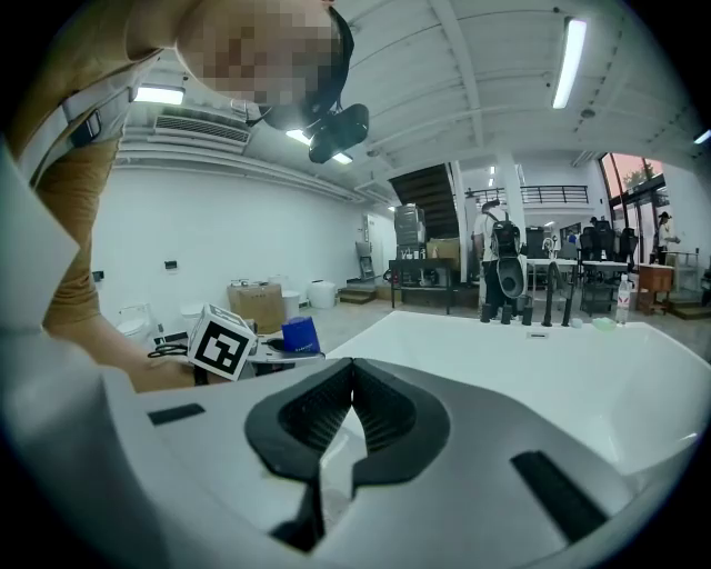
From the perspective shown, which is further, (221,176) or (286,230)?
(286,230)

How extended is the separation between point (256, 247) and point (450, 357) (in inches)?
120.59

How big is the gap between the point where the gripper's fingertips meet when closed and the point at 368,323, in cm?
231.0

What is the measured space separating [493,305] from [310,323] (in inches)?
92.65

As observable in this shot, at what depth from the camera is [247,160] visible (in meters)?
1.958

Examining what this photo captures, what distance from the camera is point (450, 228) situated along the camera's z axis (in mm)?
3964

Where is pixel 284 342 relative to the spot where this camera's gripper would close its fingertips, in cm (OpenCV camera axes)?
(-10.6, 5.3, 14.4)

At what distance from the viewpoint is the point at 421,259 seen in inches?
99.01

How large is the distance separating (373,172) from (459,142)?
1.853 meters

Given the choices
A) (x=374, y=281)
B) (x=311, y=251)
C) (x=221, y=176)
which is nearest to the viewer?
(x=221, y=176)

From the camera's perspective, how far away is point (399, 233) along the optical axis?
11.112 feet

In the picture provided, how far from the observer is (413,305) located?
303.6cm

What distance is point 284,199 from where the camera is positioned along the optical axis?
9.828 feet

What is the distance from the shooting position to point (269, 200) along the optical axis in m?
2.757

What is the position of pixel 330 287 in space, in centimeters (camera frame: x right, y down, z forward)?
(-46.9, 18.4, 321.3)

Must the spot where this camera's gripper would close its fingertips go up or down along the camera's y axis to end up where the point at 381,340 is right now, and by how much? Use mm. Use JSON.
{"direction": "down", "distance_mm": 217}

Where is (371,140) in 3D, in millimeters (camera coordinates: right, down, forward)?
(283, -2290, 2323)

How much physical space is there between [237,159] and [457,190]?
3889 mm

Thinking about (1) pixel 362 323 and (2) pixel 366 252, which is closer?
(1) pixel 362 323

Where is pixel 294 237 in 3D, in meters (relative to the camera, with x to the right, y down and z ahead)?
(-1.207, -0.821, 3.225)

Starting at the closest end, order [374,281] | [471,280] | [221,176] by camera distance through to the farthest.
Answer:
[221,176]
[471,280]
[374,281]

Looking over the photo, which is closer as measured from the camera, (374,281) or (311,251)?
(311,251)

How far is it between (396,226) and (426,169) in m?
1.433

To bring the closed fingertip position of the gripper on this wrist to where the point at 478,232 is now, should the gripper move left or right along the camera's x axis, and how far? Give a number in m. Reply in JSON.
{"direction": "right", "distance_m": 1.522}

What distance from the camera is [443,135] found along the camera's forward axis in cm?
203.9

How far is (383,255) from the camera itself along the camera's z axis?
5.725m

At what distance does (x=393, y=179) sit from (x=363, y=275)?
8.220 feet
